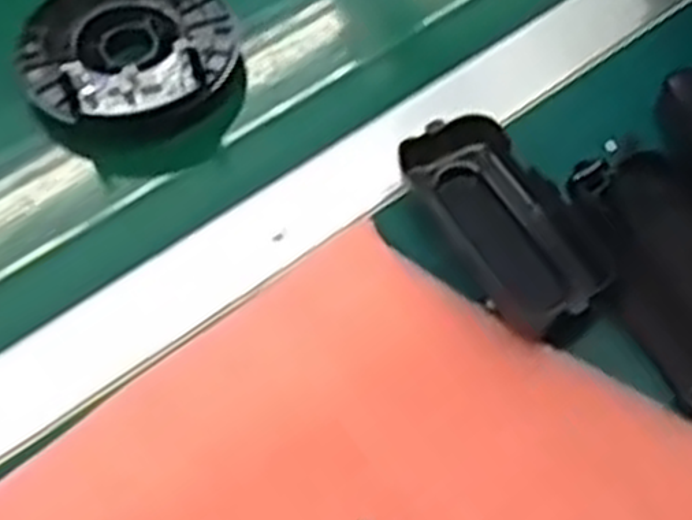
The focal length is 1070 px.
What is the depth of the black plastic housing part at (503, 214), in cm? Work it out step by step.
Endpoints: (429, 124), (564, 325)
Physical size: about 10.7 cm
Size in the image = sqrt((564 - 429)^2 + (325 - 124)^2) = 242 px
Depth = focal length * physical size / size in the image = 1070 * 10.7 / 242 = 47.3 cm
